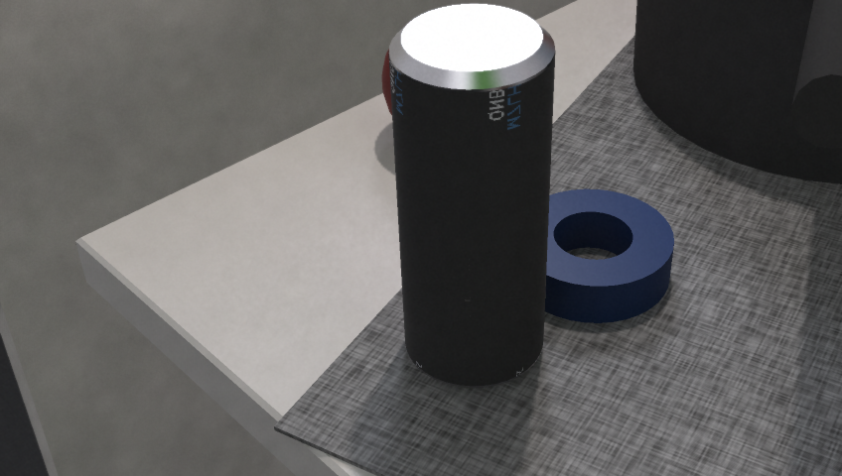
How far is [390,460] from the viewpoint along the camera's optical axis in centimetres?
40.8

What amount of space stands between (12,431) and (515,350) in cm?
131.1

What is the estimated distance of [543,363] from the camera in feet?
1.457

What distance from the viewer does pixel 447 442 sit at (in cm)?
41.4

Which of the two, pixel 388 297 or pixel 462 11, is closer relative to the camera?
pixel 462 11

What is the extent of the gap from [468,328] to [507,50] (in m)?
0.103

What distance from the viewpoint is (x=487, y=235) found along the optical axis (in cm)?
38.7

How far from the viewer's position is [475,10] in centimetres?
38.5

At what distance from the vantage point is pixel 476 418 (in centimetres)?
42.2

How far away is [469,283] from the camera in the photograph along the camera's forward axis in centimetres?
39.9

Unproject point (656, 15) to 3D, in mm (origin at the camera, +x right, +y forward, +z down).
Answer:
(112, 554, -106)

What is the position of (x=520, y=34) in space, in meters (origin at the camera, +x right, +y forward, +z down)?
(0.032, 0.371, -0.065)

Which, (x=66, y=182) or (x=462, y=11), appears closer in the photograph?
(x=462, y=11)

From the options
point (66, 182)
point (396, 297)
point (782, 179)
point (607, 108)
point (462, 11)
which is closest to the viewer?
point (462, 11)

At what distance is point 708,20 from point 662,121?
0.229 feet

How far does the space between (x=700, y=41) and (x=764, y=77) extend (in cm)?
3.4

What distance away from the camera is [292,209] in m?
0.532

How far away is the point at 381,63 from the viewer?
2.493 ft

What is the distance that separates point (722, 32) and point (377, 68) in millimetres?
293

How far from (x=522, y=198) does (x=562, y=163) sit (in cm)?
17.2

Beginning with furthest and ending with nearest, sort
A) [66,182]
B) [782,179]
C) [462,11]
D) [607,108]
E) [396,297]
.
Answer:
1. [66,182]
2. [607,108]
3. [782,179]
4. [396,297]
5. [462,11]

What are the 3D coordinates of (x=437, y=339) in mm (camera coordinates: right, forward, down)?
(6, 420, 37)
